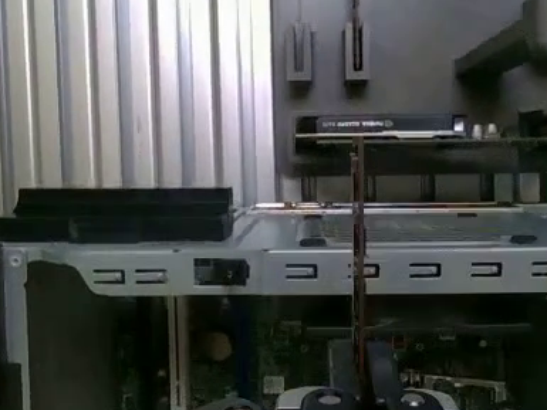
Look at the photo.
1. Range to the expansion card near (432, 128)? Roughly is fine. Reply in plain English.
Along the camera's viewing axis, the expansion card near (432, 128) is 11 inches out.
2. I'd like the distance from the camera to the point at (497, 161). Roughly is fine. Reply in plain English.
The depth at the point at (497, 161) is 14 inches.
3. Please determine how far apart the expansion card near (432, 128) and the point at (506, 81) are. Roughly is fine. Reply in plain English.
Going straight from the expansion card near (432, 128) to the point at (506, 81) covers 4 inches.
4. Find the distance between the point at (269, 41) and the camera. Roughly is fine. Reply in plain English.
The distance from the camera to the point at (269, 41) is 14 inches.
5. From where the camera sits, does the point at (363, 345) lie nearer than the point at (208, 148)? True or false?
true
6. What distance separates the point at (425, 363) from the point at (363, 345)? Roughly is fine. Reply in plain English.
The point at (425, 363) and the point at (363, 345) are 9 inches apart.
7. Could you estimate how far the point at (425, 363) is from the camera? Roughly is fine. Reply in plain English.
The point at (425, 363) appears at a camera distance of 14 inches.
